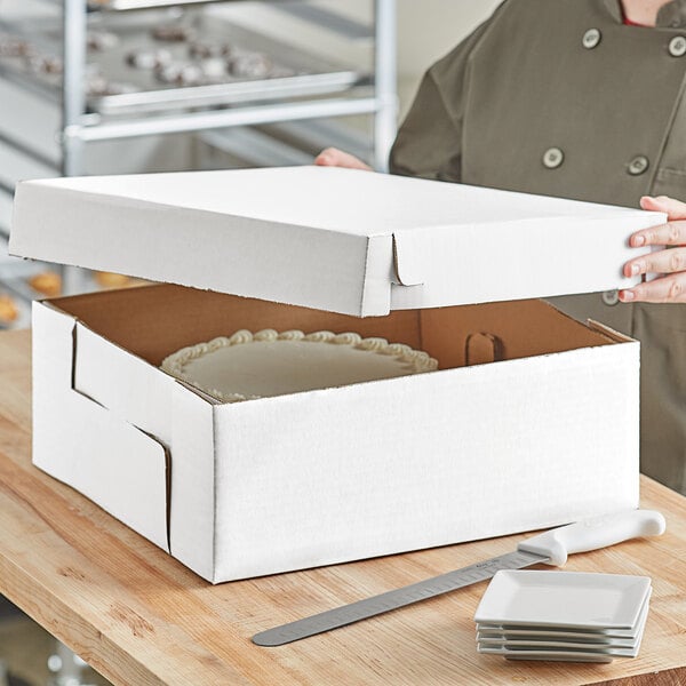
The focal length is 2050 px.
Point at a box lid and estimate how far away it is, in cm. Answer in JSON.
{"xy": [329, 236], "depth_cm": 173.9}
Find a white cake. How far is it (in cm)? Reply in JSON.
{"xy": [289, 364], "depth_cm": 209.0}
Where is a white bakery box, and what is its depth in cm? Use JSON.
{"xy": [344, 441], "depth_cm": 180.2}
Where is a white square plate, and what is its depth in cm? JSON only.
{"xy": [564, 599], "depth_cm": 169.1}
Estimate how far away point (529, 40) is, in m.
2.561
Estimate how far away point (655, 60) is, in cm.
240.7
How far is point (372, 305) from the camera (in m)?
1.731
